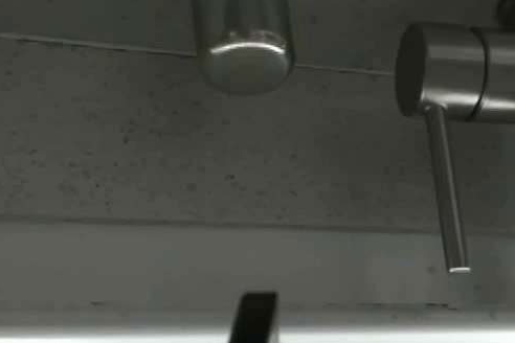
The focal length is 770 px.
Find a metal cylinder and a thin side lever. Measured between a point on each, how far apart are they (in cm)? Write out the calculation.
Metal cylinder: at (239, 4), depth ≈ 32.5 cm
Thin side lever: at (446, 189), depth ≈ 33.5 cm
Gap in the image plane ≈ 11.8 cm
Depth gap = 33.5 - 32.5 = 1.0 cm
Total distance = √(gap in the image plane² + depth gap²) = √(11.8² + 1.0²) = 11.8 cm
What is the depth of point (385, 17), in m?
0.409
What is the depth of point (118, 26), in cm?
38.9
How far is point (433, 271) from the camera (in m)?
0.387
